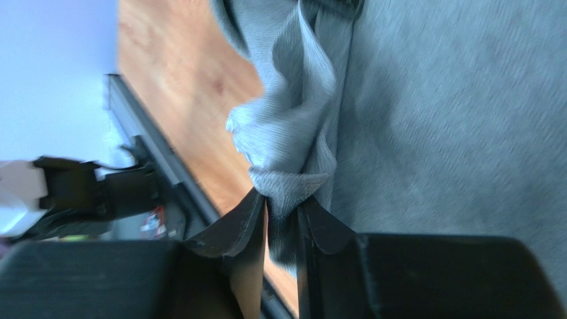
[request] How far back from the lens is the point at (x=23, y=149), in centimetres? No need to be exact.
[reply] It's 56 centimetres away.
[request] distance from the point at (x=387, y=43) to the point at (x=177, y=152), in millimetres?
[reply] Roughly 288 millimetres in a straight line.
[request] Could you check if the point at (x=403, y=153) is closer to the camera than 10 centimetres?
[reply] no
